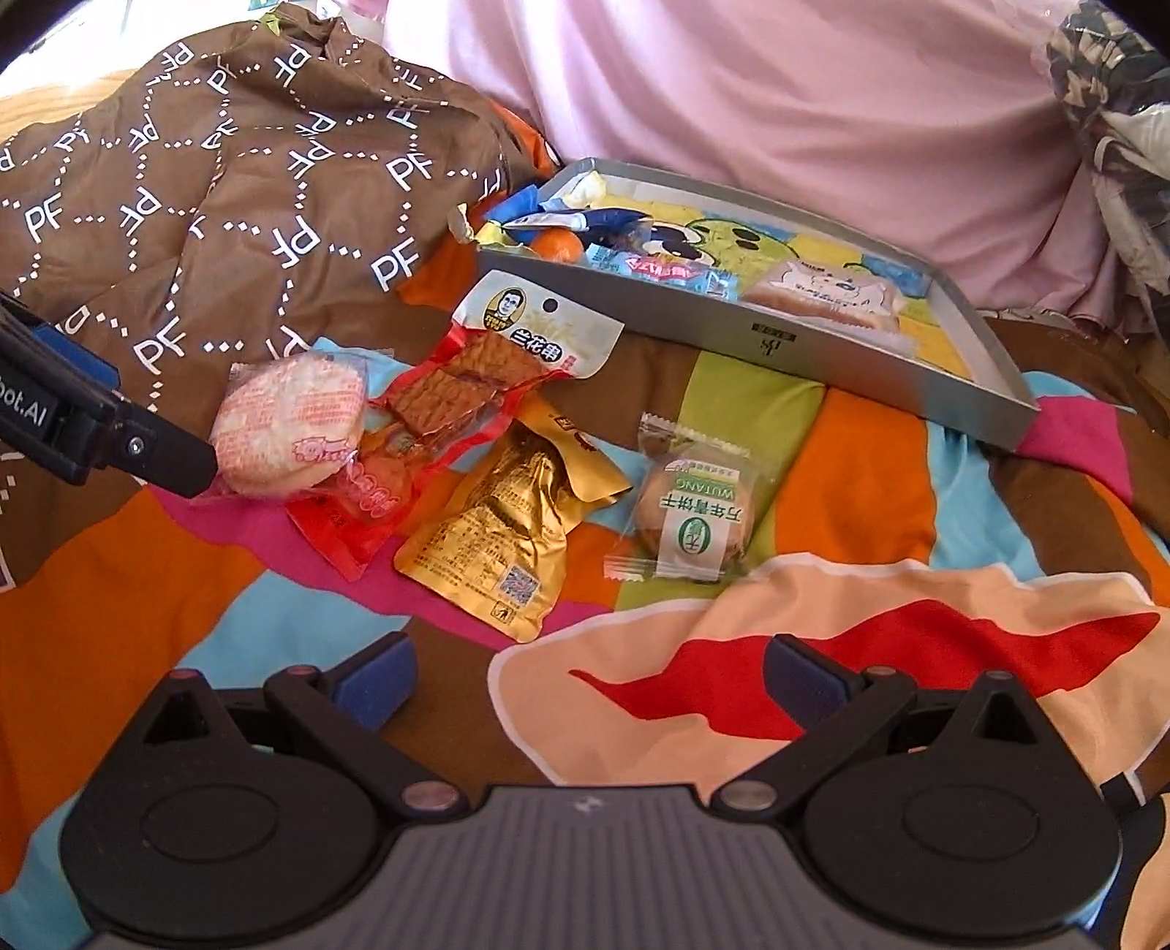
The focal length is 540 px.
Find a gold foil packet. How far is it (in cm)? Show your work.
Position in the image: (493, 552)
Edges: (463, 478), (567, 563)
Size in the image = sqrt((567 - 463)^2 + (563 - 478)^2) = 134 px
Physical size: about 5.5 cm
Depth = focal length * physical size / size in the image = 540 * 5.5 / 134 = 22.2 cm
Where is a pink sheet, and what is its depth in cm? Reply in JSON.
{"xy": [915, 123], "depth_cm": 34.8}
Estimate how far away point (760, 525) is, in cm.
23.1
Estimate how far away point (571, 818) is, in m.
0.053
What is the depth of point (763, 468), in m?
0.245
